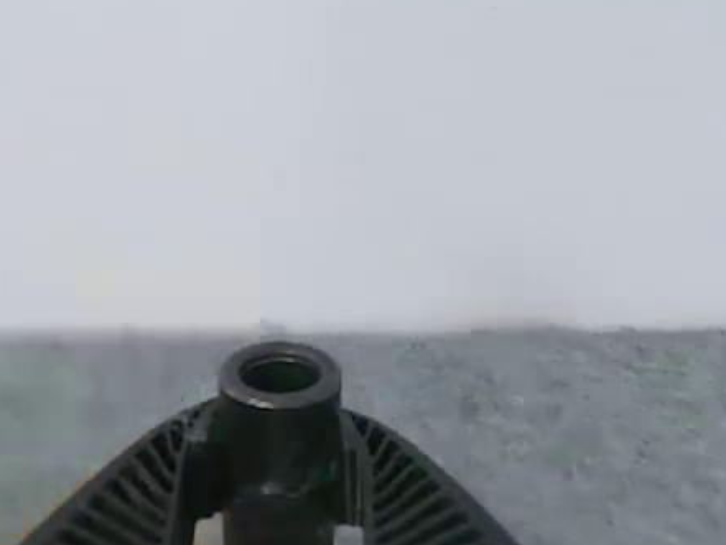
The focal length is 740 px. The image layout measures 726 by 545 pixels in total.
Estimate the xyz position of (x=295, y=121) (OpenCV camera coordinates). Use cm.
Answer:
(-2.6, -5.9, 29.0)

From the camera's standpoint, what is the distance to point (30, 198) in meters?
0.301

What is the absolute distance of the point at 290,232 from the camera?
315 millimetres

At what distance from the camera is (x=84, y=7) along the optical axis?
0.865ft

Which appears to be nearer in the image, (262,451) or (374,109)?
(262,451)

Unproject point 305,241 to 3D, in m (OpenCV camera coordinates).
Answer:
(-0.025, -0.013, 0.318)

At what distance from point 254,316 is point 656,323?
18.3 centimetres

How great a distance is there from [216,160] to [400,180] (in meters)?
0.076

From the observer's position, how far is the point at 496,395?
0.305m

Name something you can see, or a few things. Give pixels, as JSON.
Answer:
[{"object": "sleeve", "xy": [277, 389]}]

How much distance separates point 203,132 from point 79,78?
49mm

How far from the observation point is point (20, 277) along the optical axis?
0.320 m

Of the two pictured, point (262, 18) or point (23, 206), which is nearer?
point (262, 18)

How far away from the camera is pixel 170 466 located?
0.105 m

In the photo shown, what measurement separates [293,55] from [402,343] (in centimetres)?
13.3

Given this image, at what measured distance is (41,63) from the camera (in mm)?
273

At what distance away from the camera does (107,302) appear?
0.328 metres

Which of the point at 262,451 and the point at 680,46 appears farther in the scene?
the point at 680,46
